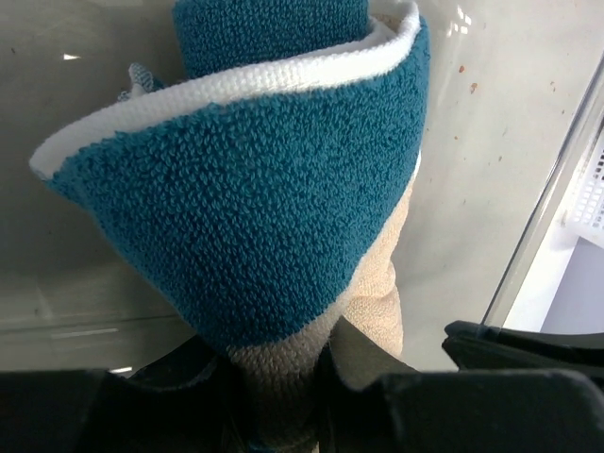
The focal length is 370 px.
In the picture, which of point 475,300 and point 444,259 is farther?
point 475,300

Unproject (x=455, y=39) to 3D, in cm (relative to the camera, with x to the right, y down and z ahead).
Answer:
(10.5, -13.6, 26.1)

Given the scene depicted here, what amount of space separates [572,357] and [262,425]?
219 millimetres

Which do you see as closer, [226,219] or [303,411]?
[226,219]

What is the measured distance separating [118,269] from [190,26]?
10.7cm

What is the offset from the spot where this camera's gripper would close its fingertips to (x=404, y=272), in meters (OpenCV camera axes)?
(0.092, 0.013, 0.174)

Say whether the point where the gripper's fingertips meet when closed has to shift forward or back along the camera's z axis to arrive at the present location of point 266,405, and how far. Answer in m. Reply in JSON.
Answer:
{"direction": "back", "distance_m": 0.063}

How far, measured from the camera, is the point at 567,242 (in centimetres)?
70.6

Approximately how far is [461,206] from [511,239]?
6.92 inches

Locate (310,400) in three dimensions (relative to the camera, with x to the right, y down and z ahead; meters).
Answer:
(0.000, 0.039, 0.084)

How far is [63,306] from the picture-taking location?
0.15 meters

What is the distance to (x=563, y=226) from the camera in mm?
643

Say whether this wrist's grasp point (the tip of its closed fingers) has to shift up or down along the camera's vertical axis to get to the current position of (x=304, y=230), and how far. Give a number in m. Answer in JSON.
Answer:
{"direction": "up", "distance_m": 0.024}

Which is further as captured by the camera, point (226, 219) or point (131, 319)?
point (131, 319)

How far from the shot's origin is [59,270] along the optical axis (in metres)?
0.14

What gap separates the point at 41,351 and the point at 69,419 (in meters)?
0.15

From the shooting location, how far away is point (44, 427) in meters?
0.03

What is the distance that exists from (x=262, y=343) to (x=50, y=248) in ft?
0.35

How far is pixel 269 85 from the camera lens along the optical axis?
6.2 centimetres

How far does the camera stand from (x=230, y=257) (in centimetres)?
6.7

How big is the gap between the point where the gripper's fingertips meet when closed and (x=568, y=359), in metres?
0.19

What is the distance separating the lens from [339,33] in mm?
85

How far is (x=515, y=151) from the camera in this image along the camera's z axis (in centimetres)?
39.9

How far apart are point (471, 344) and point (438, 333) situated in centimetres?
19.7

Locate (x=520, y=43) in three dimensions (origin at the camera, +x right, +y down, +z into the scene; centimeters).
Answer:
(19.1, -16.7, 32.7)

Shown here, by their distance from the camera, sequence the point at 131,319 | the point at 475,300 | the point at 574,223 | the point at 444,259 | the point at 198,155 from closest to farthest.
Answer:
1. the point at 198,155
2. the point at 131,319
3. the point at 444,259
4. the point at 475,300
5. the point at 574,223

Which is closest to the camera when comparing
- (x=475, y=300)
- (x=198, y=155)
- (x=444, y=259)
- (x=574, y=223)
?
(x=198, y=155)
